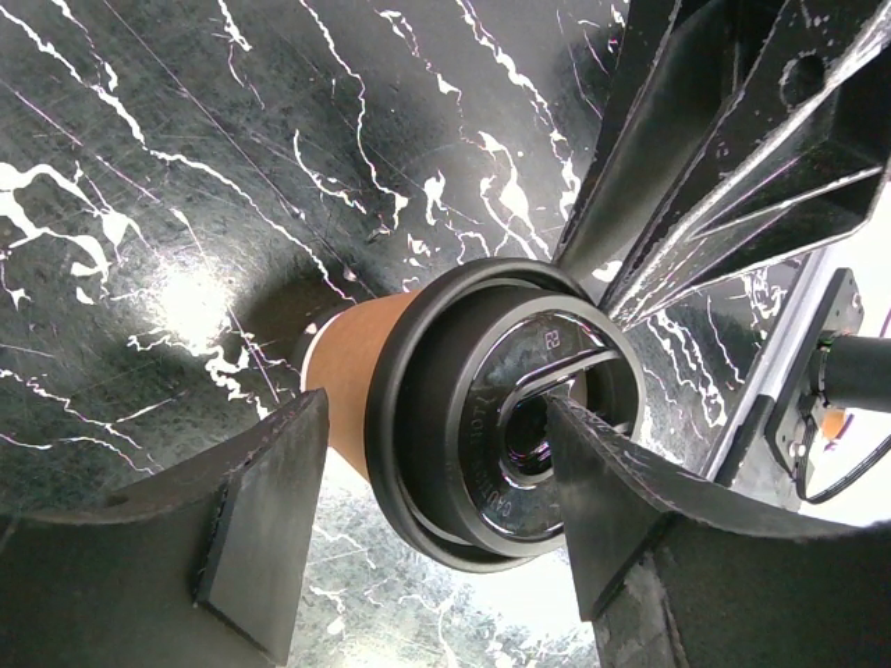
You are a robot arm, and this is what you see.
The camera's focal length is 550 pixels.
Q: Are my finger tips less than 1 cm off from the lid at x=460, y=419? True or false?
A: False
